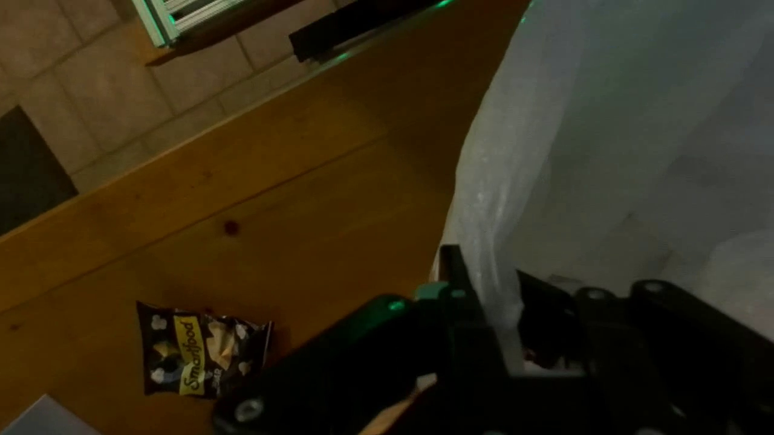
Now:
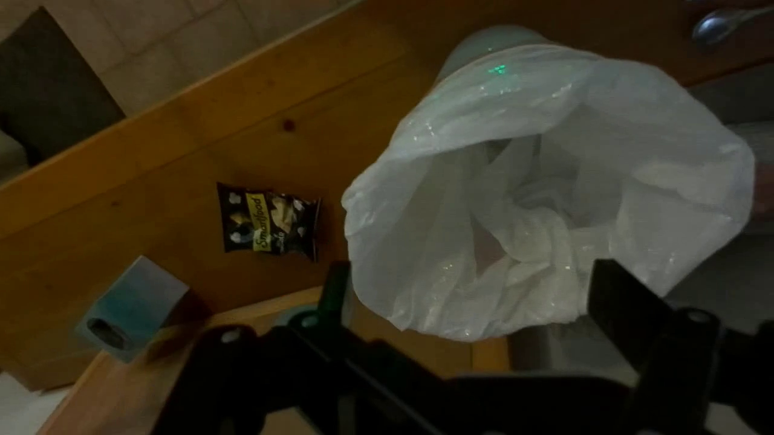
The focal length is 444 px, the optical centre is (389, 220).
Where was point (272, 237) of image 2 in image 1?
[206, 374]
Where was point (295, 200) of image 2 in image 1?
[238, 325]
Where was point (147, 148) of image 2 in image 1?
[54, 258]
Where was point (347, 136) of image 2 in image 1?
[305, 241]
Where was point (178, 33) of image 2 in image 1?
[155, 132]
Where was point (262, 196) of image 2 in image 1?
[194, 320]
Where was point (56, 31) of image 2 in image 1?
[30, 130]
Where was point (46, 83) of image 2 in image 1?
[14, 183]
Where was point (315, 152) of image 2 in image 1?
[266, 261]
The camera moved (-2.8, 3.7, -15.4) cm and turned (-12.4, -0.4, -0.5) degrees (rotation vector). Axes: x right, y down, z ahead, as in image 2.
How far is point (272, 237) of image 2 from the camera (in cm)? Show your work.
Same point in image 1: (206, 374)
Lens distortion: small
With the camera's turn undone = (206, 374) rotated by (12.4, 0.4, 0.5) degrees = (217, 271)
Parallax in x = 217 - 272 = -55 px
Pixels from centre = 217 - 389 = -172 px
Depth = (focal length * move right - pixels from centre * move ahead) / parallax = (444 * (-2.8) - (-172) * (-15.4)) / (-55) = (-1243.2 - 2648.8) / (-55) = -3892 / (-55) = 70.8 cm
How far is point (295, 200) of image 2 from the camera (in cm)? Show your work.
Same point in image 1: (238, 325)
Lens distortion: small
With the camera's turn undone = (238, 325) rotated by (12.4, 0.4, 0.5) degrees = (245, 226)
Parallax in x = 245 - 295 = -50 px
Pixels from centre = 245 - 389 = -144 px
Depth = (focal length * move right - pixels from centre * move ahead) / parallax = (444 * (-2.8) - (-144) * (-15.4)) / (-50) = (-1243.2 - 2217.6) / (-50) = -3460.8 / (-50) = 69.2 cm
